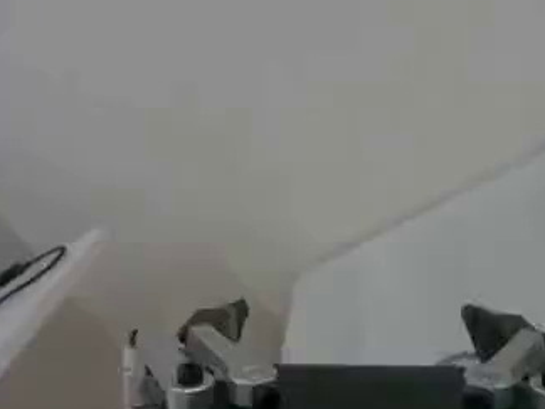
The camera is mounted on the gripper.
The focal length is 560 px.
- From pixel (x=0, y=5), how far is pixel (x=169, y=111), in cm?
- 22 cm.
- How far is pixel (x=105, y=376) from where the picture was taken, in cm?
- 89 cm.
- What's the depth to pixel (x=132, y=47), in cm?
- 67 cm.
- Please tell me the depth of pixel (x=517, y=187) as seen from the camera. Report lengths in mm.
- 608 mm.
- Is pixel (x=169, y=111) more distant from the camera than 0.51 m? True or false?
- True.
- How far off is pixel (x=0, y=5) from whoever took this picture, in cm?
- 67 cm.
